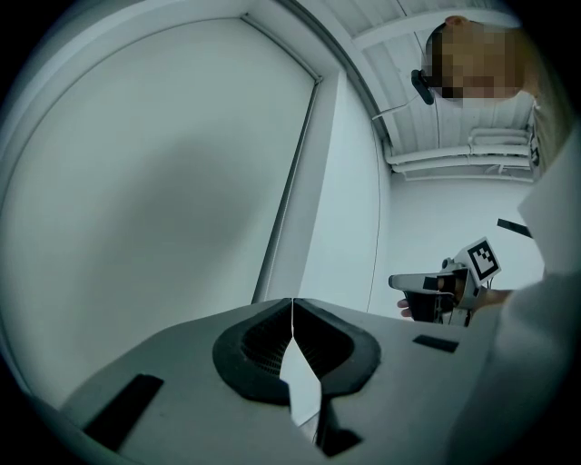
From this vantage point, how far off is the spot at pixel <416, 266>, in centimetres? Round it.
Approx. 124 cm.
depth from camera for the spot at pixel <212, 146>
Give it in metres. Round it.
Approx. 0.32 m.
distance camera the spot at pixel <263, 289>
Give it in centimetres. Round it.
Approx. 44 cm.
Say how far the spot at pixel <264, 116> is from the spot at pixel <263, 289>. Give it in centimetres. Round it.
Approx. 64 cm.
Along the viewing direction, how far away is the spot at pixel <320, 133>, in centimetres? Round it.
Approx. 52 cm.
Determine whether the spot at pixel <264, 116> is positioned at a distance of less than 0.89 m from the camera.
Yes.
